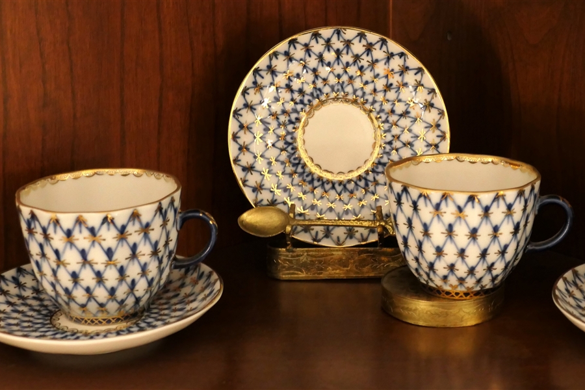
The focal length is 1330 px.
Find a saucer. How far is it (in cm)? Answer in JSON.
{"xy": [58, 334], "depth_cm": 74.5}
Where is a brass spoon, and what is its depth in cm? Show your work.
Pixel: (286, 221)
Endpoints: (239, 220), (392, 223)
Apparent span = sqrt((392 - 239)^2 + (223 - 220)^2) = 153 px
Physical span: about 9.6 cm
Depth = focal length * physical span / apparent span = 1330 * 9.6 / 153 = 83.5 cm
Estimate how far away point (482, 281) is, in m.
0.777
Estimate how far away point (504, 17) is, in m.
0.917
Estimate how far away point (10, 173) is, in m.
0.788
